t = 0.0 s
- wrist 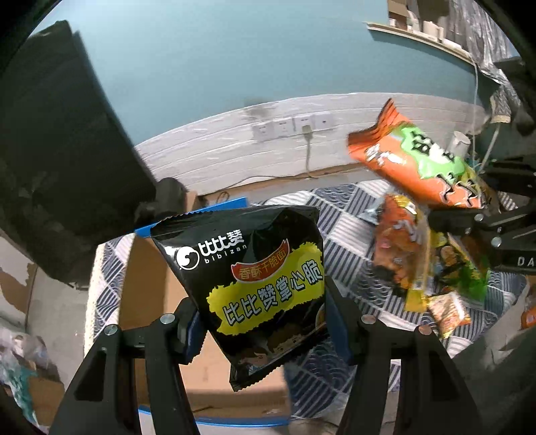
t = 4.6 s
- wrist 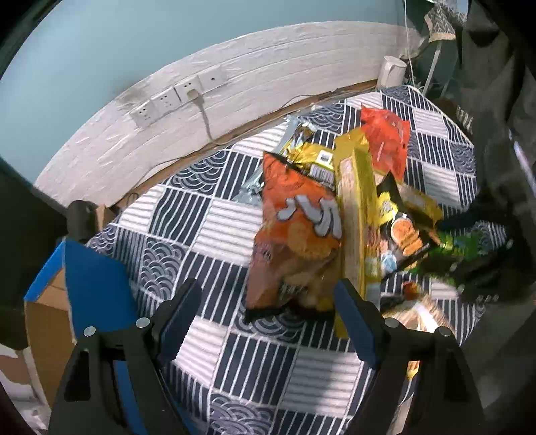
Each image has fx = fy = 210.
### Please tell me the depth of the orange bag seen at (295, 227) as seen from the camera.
165 mm

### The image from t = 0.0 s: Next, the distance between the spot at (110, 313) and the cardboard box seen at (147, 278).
183 mm

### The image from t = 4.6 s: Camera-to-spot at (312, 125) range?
255 mm

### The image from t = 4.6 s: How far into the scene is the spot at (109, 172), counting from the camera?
609 mm

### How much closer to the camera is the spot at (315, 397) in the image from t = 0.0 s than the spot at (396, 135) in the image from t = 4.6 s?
42 mm

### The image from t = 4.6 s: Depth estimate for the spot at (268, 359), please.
177 mm

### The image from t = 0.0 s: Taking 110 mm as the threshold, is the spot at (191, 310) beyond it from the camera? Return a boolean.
False

